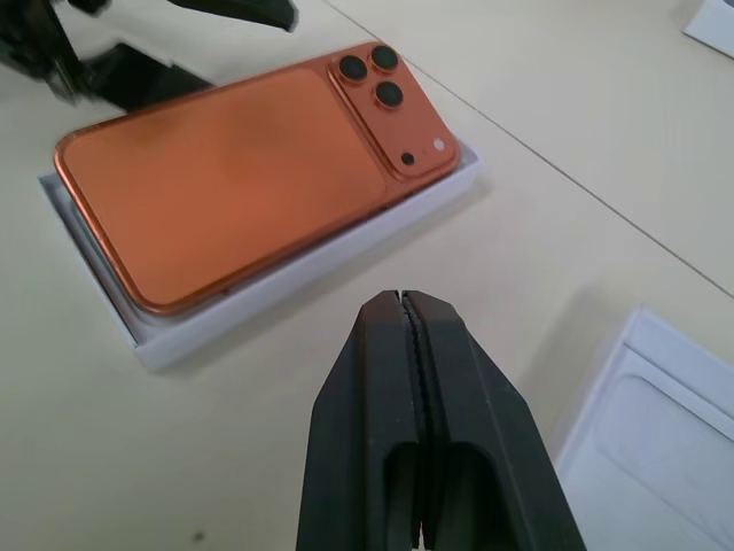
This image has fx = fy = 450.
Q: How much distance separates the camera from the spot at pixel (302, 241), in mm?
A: 181 mm
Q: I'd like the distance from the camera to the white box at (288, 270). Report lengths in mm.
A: 179 mm
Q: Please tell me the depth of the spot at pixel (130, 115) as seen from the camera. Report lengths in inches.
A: 6.9 in
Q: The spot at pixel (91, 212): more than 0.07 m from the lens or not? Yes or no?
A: Yes
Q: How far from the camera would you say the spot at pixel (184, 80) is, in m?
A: 0.205 m
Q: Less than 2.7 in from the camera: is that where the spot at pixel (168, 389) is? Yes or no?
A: No
